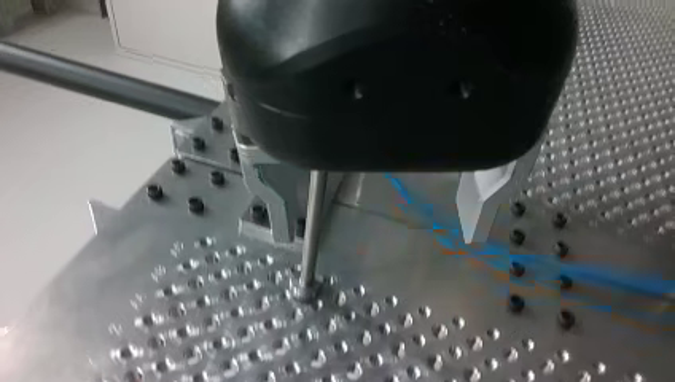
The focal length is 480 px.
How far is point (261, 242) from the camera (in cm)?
30.7
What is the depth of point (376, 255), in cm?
31.0
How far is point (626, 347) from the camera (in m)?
0.282
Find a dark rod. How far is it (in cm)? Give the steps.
Pixel: (124, 91)
Endpoints: (102, 99), (109, 71)
Size in the image = sqrt((109 - 102)**2 + (99 - 71)**2) = 29 px
True size ~ 2.8 cm
Distance = focal length * true size / size in the image = 480 * 2.8 / 29 = 46.3 cm
